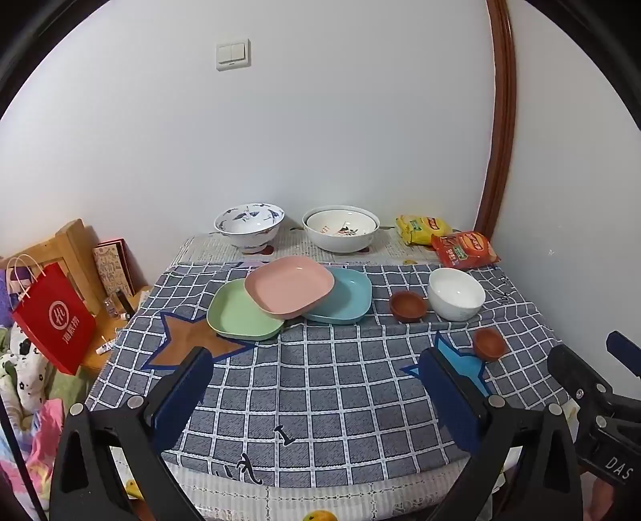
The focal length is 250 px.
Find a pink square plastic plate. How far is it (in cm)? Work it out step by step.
Location: (285, 286)
Edges: (257, 304), (321, 265)
Apparent span = √((321 - 257)² + (304 - 265)²) = 75 px
Physical span ≈ 13.6 cm
Distance = focal length × physical span / apparent span = 250 × 13.6 / 75 = 45.3 cm
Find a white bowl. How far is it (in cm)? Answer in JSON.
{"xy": [455, 293], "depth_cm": 45.0}
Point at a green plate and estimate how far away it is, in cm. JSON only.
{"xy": [234, 315], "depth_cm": 42.9}
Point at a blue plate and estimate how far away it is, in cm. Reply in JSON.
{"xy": [348, 301], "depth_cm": 46.7}
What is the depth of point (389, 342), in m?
0.386
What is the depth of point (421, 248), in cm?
63.6
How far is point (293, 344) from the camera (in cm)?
37.7
